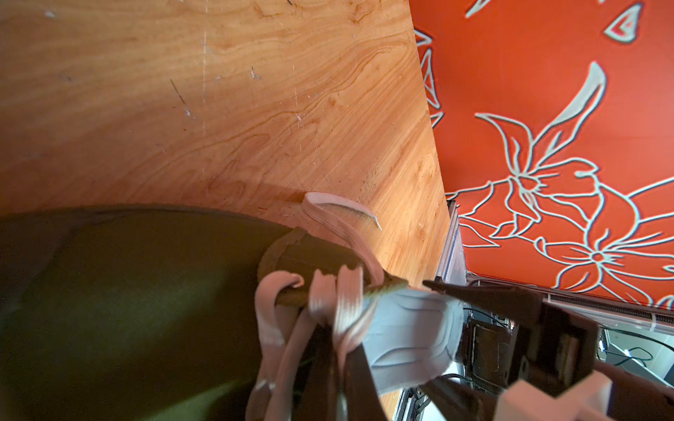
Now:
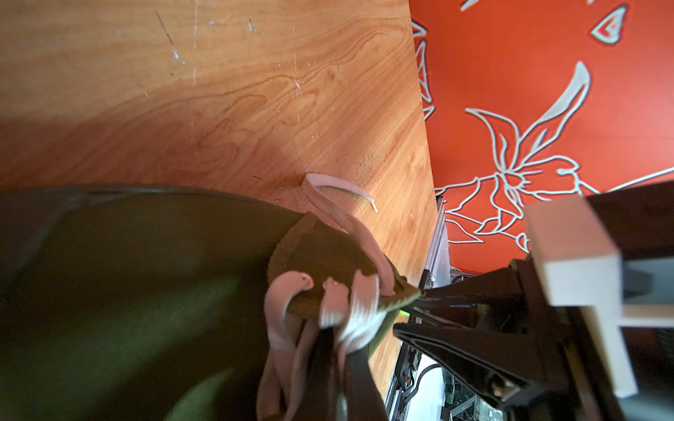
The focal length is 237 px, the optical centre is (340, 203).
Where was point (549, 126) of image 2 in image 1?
[564, 128]
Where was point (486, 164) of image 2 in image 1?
[498, 167]
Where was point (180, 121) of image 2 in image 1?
[193, 169]
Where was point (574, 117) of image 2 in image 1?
[590, 118]
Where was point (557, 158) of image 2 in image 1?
[574, 160]
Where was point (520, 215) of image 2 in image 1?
[537, 218]
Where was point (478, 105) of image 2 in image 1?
[488, 109]
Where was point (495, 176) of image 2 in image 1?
[509, 179]
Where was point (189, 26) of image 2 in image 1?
[198, 85]
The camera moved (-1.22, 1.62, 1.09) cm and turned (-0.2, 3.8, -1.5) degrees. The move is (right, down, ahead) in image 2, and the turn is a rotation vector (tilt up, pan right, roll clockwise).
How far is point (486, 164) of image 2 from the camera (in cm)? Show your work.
In image 1: (498, 167)
Lens distortion: small
Corrected for the turn = (498, 167) rotated by (0.2, -3.8, 1.5) degrees = (477, 171)
Shift in x = 477 - 486 = -9 px, too small to triangulate
Estimated depth ≈ 53.8 cm
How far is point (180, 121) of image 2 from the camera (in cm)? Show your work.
In image 1: (193, 169)
Lens distortion: small
Corrected for the turn = (193, 169) rotated by (0.2, -3.8, 1.5) degrees = (171, 162)
Shift in y = 162 - 121 = 41 px
Pixels from centre = 162 - 203 = -41 px
Depth = (focal length × move down - pixels from centre × move ahead) / shift = (237 × 1.62 - (-41) × 1.09) / 41 = (383.94 - (-44.69)) / 41 = 428.63 / 41 = 10.5 cm
